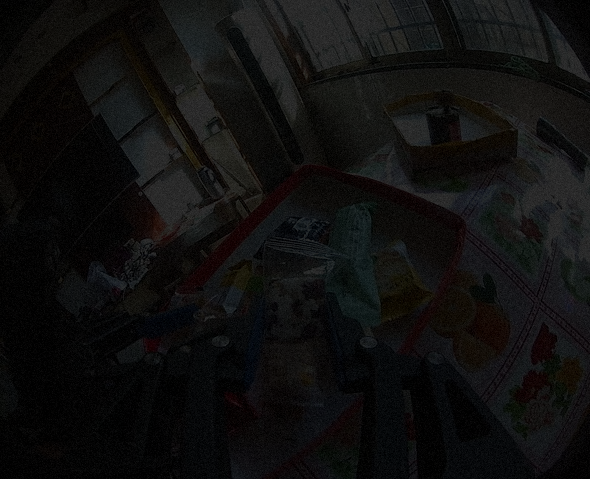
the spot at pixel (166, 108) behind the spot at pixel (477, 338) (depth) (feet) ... 4
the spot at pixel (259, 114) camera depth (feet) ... 6
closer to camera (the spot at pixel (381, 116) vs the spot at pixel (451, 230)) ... spot at pixel (451, 230)
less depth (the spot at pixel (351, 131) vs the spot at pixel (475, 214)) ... spot at pixel (475, 214)
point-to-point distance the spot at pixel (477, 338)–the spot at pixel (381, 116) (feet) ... 5
